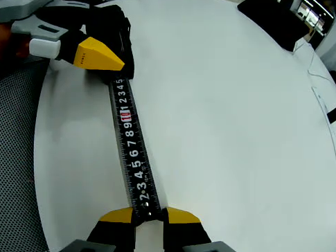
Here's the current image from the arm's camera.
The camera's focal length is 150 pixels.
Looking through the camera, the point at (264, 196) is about 134 millimetres away.
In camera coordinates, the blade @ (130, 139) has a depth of 124 millimetres.
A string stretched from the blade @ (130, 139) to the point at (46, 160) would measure 116 millimetres.
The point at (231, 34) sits 246 millimetres from the camera.
